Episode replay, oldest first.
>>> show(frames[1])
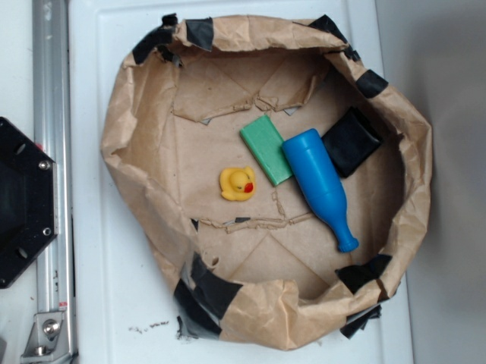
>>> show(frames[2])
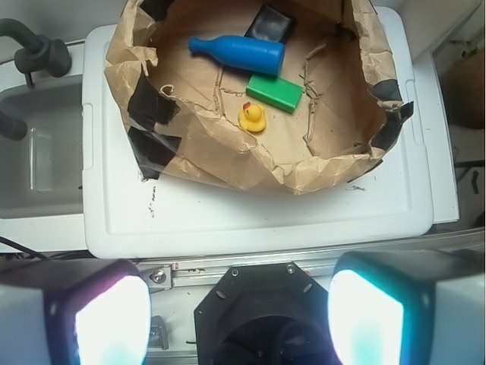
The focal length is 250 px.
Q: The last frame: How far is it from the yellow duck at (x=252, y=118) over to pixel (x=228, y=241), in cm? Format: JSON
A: {"answer_cm": 14.2}
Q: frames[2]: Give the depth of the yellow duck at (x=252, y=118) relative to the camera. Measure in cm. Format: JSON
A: {"answer_cm": 27.9}
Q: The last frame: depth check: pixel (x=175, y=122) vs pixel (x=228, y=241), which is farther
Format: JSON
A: {"answer": "pixel (x=228, y=241)"}
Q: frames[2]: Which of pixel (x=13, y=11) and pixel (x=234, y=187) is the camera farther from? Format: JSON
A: {"answer": "pixel (x=13, y=11)"}
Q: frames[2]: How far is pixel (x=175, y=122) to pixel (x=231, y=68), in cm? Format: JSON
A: {"answer_cm": 16.0}
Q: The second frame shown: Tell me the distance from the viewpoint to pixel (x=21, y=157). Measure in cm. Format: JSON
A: {"answer_cm": 31.4}
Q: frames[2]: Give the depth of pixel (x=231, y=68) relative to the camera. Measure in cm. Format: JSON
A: {"answer_cm": 30.6}
